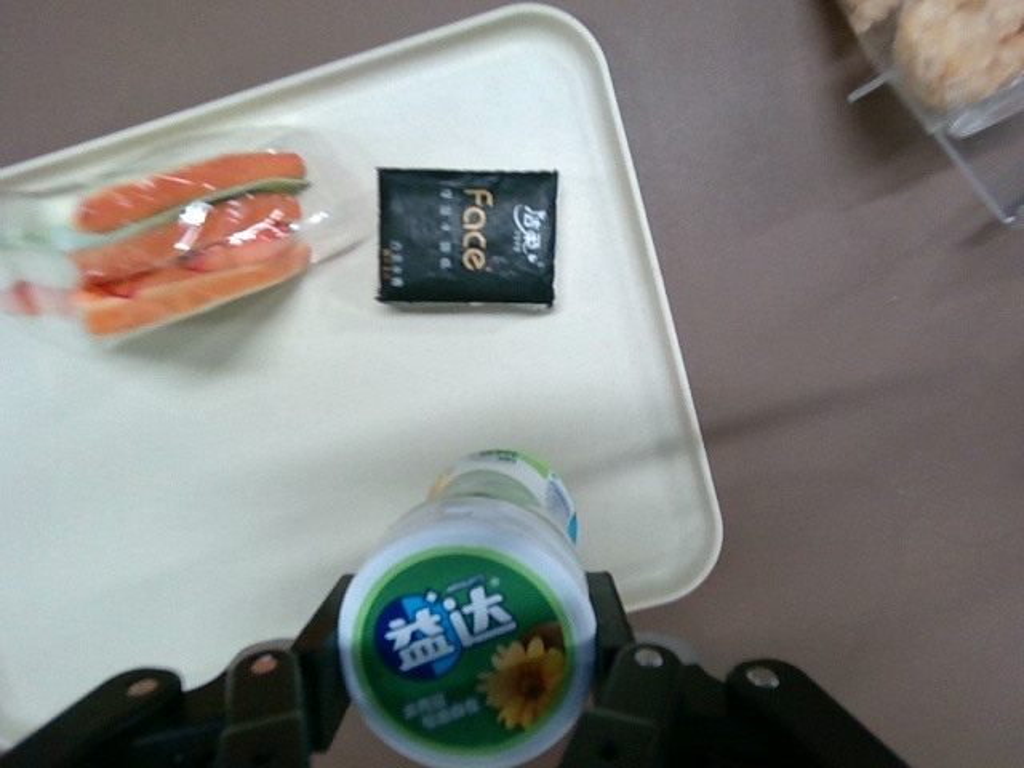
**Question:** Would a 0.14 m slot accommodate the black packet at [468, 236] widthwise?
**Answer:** yes

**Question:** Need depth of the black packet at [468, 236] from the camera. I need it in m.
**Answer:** approximately 0.246 m

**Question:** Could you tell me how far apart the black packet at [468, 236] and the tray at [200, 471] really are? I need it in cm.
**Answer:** approximately 17.3 cm

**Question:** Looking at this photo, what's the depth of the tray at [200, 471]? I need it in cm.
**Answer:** approximately 29.4 cm

